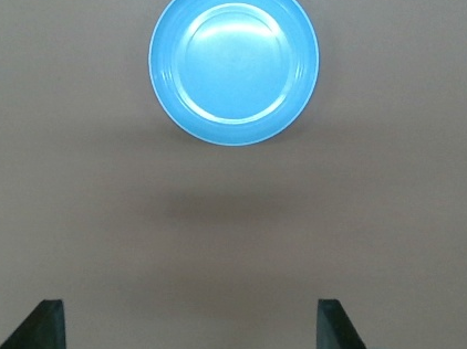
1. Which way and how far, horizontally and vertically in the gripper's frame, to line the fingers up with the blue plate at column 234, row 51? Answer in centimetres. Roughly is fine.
Move 3 cm right and 15 cm up.
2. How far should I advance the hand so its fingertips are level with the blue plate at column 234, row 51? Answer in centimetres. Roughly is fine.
Something like 36 cm.
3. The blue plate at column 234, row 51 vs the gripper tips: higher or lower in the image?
In the image, the blue plate at column 234, row 51 appears higher than the gripper tips.
